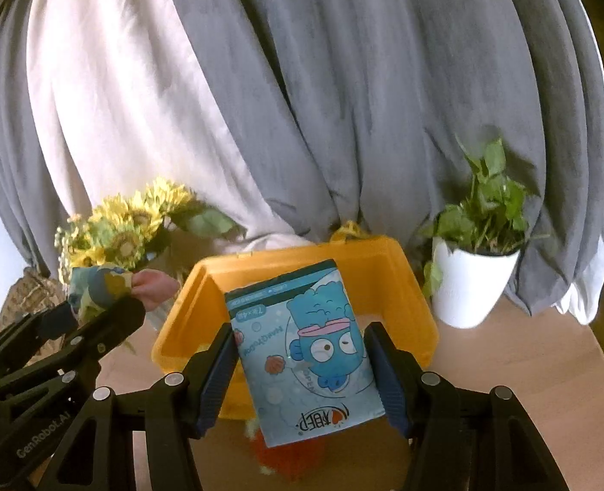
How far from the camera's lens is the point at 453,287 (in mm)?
318

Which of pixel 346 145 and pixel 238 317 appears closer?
pixel 238 317

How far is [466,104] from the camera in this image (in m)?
0.291

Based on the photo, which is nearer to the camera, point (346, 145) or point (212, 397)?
point (212, 397)

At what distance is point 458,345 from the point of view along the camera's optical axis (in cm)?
33.2

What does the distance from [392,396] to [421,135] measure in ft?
1.190

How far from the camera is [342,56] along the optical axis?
0.328m

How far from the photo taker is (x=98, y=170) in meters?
0.410

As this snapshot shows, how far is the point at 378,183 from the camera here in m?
0.390

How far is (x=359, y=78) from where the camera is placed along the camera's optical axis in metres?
0.349

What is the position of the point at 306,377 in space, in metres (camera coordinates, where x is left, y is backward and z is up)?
(-0.002, -0.095, -0.052)

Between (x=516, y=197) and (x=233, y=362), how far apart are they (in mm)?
310

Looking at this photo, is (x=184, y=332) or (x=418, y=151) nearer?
(x=184, y=332)

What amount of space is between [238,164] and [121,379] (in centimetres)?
47.4

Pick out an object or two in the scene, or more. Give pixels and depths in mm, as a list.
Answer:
- round wooden table [512, 369]: 265 mm
- yellow plastic storage box [382, 270]: 357 mm
- white pot [471, 278]: 292 mm
- blue tissue pack [305, 352]: 100 mm

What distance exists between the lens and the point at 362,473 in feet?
0.694

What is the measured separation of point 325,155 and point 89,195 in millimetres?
518

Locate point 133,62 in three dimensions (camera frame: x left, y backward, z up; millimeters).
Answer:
(284, -301, 316)
